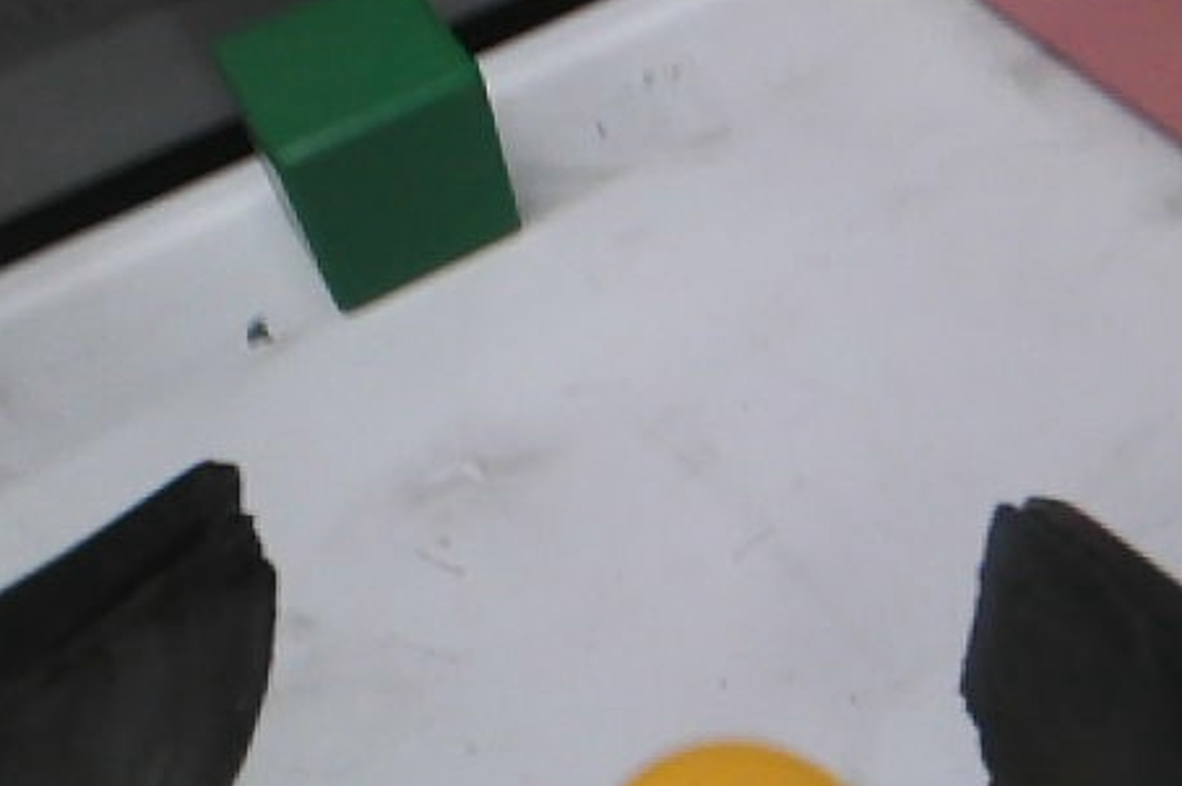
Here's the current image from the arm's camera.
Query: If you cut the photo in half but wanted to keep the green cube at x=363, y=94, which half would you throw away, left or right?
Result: Right
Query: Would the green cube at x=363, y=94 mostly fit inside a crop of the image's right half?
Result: No
